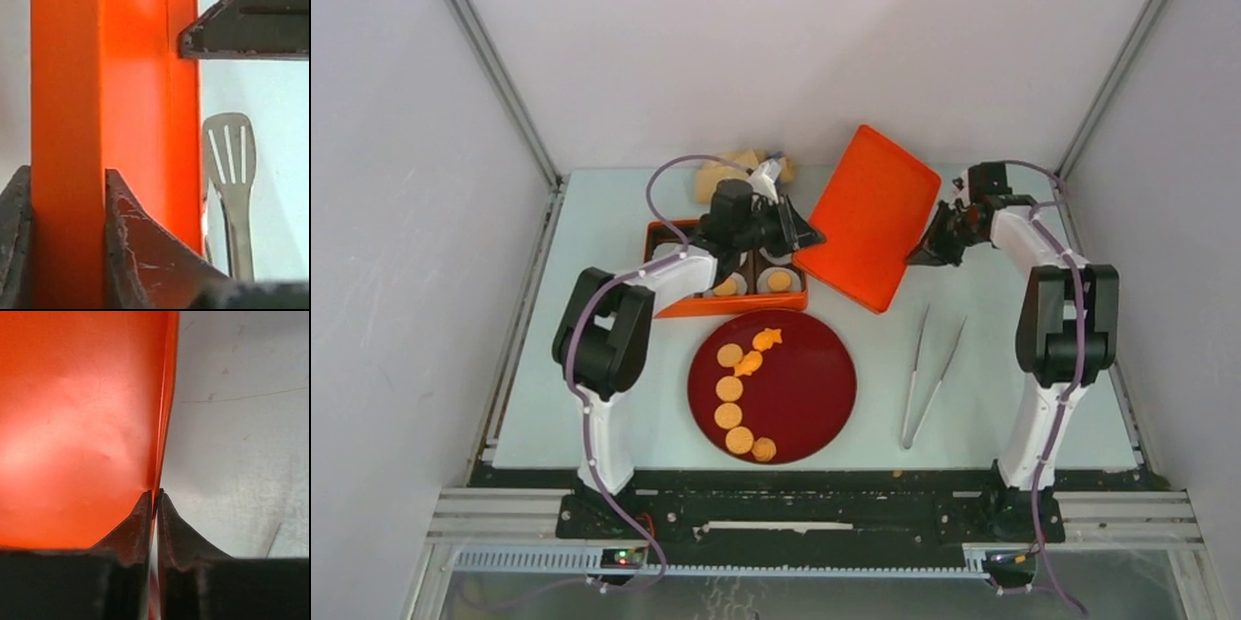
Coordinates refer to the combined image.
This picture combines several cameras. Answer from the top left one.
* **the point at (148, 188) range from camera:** 23.2 cm
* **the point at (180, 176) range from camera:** 29.4 cm
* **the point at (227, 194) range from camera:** 47.6 cm
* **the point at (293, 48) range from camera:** 29.1 cm
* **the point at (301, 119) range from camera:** 62.0 cm
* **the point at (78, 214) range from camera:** 11.0 cm
